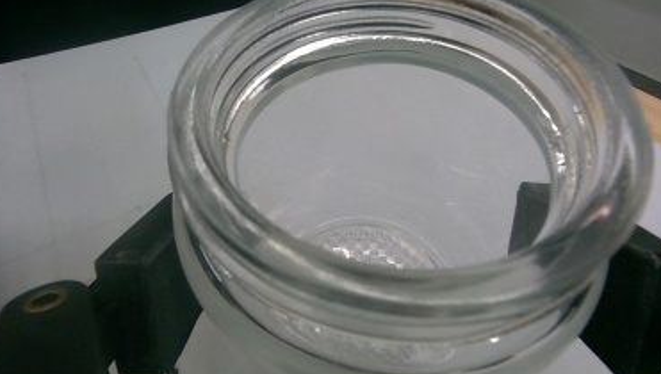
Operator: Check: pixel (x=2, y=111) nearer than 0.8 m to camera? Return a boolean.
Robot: True
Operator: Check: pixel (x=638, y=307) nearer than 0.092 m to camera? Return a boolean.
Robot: True
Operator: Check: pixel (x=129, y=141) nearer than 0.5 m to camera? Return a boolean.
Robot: True
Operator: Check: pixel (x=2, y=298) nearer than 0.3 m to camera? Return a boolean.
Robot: True
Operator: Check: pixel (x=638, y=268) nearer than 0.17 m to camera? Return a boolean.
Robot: True
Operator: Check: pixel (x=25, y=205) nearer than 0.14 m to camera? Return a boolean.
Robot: False
